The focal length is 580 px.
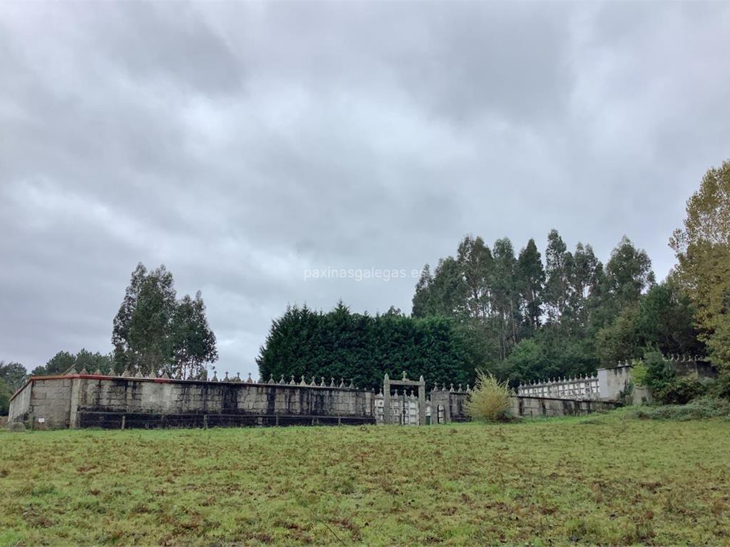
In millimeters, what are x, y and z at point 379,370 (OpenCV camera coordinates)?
(1069, 7066, 41811)

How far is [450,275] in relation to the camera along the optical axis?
6562cm

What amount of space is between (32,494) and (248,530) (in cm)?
411

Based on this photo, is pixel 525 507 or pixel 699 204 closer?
pixel 525 507

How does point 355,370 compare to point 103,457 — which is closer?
point 103,457

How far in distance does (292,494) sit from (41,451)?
7534 mm

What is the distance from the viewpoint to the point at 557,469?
13.3 metres

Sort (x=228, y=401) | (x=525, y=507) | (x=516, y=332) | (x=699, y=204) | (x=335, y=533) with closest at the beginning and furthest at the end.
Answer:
1. (x=335, y=533)
2. (x=525, y=507)
3. (x=228, y=401)
4. (x=699, y=204)
5. (x=516, y=332)

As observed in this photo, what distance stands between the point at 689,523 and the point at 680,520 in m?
0.15

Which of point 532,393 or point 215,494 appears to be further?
point 532,393

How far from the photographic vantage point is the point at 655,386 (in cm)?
3222

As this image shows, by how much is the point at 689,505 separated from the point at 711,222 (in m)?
25.9

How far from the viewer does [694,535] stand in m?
8.60

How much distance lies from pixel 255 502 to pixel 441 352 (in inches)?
1412

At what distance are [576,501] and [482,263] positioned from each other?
58.0 metres

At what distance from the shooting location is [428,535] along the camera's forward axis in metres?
8.31

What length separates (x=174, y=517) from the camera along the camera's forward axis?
859 cm

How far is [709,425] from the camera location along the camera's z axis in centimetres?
2337

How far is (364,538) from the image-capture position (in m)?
8.11

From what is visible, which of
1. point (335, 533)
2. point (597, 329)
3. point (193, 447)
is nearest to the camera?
point (335, 533)

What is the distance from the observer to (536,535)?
27.8 feet

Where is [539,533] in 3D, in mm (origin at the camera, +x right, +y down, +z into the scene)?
(2593, 3867, 8585)

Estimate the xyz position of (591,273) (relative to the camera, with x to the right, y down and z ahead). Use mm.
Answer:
(27550, -24, 70124)
